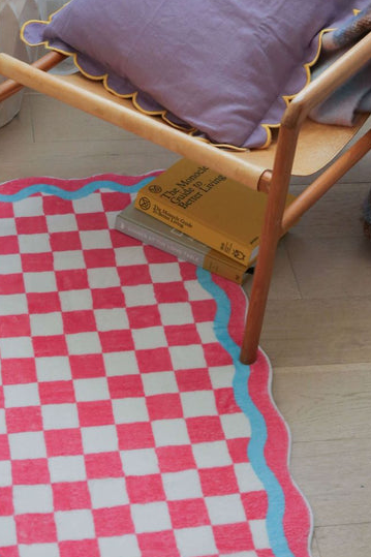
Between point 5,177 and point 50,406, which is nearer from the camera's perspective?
point 50,406

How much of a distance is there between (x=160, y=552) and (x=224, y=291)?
53cm

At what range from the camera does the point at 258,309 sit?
174 cm

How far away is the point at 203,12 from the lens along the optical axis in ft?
5.83

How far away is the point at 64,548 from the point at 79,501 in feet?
0.26

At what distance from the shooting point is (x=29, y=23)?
191cm

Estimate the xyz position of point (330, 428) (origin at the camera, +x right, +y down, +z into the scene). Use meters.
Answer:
(0.23, 0.23, 1.74)

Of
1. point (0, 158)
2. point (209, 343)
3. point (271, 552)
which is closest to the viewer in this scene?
point (271, 552)

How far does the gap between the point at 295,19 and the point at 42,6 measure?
0.60 meters

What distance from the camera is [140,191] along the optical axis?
6.63 ft

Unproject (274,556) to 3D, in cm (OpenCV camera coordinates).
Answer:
(12, 39, 155)

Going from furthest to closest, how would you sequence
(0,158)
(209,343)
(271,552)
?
(0,158), (209,343), (271,552)

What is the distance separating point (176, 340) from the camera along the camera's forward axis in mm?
1842

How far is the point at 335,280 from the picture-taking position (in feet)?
6.54

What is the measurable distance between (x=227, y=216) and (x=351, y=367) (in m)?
0.36

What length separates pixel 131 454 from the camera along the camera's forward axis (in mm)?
1667

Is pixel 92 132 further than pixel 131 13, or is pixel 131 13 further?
pixel 92 132

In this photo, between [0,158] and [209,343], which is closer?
[209,343]

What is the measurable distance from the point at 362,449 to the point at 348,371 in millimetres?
160

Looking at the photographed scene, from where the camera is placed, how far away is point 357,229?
210 cm

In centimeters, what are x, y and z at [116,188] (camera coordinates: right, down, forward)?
(-13, -17, 212)

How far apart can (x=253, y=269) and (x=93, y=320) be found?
31 centimetres

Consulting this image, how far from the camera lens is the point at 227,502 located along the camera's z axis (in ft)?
5.30
